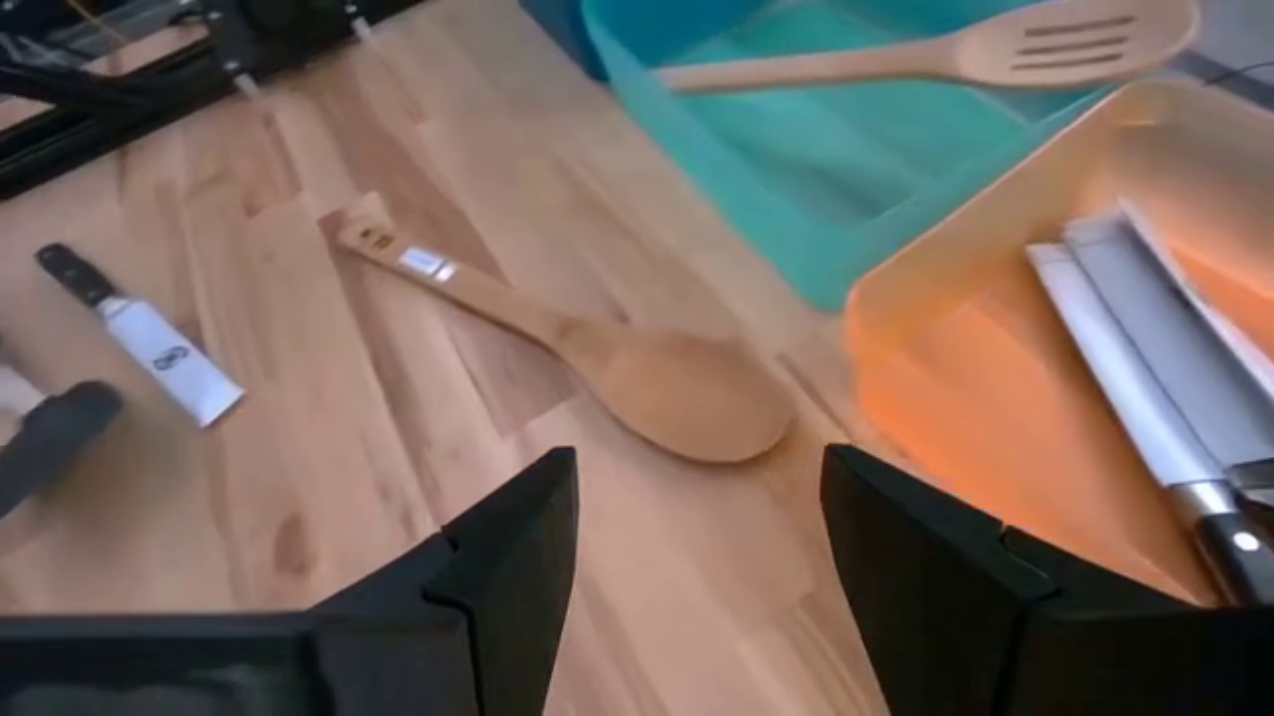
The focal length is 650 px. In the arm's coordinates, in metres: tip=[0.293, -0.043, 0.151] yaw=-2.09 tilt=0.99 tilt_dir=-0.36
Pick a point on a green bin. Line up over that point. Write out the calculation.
Green bin: at (837, 179)
Where the gripper would land: (782, 653)
Offset right in the picture ≈ 0.059 m
Offset up in the picture ≈ 0.246 m
Picture right, in the arm's axes = (cos(yaw), sin(yaw)) = (cos(-2.09), sin(-2.09)) = (-0.496, -0.868)
Picture up, in the arm's axes = (-sin(yaw), cos(yaw)) = (0.868, -0.496)
Move = offset right · picture right + offset up · picture up = 0.059 · (-0.496, -0.868) + 0.246 · (0.868, -0.496) = (0.184, -0.173) m
Goal = tip + move = (0.293, -0.043) + (0.184, -0.173) = (0.477, -0.216) m
Length of the move = √(0.184² + (-0.173)²) = 0.253 m
Lined up before moving (within 0.02 m)? 0.253 ≥ 0.02, so no
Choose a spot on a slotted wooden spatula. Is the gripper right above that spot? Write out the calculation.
Slotted wooden spatula: at (936, 58)
Where the gripper would land: (782, 653)
Offset right in the picture ≈ 0.106 m
Offset up in the picture ≈ 0.245 m
Picture right, in the arm's axes = (cos(yaw), sin(yaw)) = (cos(-2.09), sin(-2.09)) = (-0.496, -0.868)
Picture up, in the arm's axes = (-sin(yaw), cos(yaw)) = (0.868, -0.496)
Move = offset right · picture right + offset up · picture up = 0.106 · (-0.496, -0.868) + 0.245 · (0.868, -0.496) = (0.160, -0.214) m
Goal = tip + move = (0.293, -0.043) + (0.160, -0.214) = (0.453, -0.257) m
Length of the move = √(0.160² + (-0.214)²) = 0.267 m
Lined up (within 0.02 m)? 0.267 ≥ 0.02, so no
